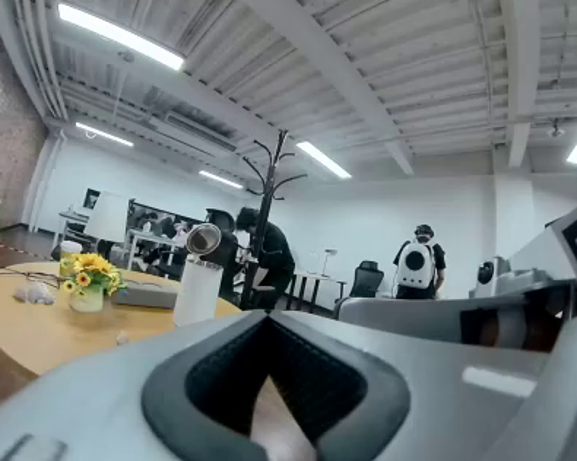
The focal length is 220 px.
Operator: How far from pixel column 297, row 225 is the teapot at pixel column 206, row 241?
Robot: ~4.06 meters.
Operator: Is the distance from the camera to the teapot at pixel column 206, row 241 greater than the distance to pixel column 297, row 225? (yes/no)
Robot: No.
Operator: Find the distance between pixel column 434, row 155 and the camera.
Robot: ~3.29 meters.
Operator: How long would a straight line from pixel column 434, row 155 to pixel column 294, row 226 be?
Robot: ~3.03 meters.
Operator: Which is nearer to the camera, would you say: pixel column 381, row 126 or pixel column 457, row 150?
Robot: Pixel column 381, row 126.
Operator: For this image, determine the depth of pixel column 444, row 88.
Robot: ~1.85 meters.
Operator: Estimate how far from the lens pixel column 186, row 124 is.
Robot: ~3.12 meters.
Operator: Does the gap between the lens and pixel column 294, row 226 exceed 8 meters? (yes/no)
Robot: No.
